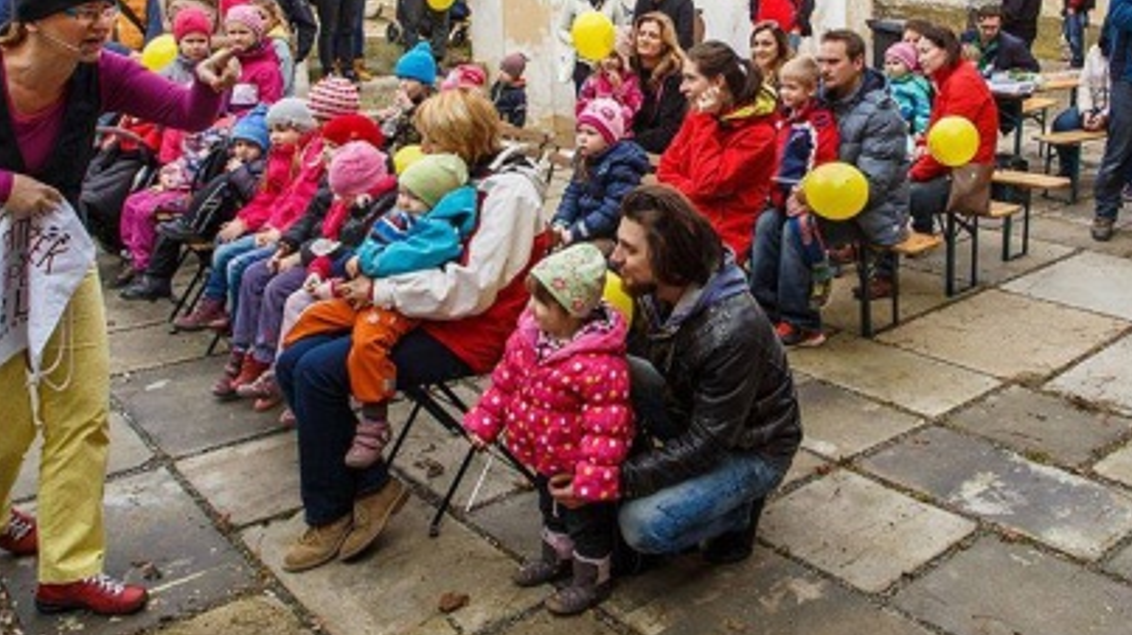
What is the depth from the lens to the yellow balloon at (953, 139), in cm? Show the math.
Opposite edges: (925, 141), (980, 141)
True size parallel to the image plane ≈ 27.0 cm
Size in pixels = 980 − 925 = 55 px
Focal length ≈ 1180 px
Distance = focal length × true size / size in pixels = 1180 × 27.0 / 55 = 579.3 cm
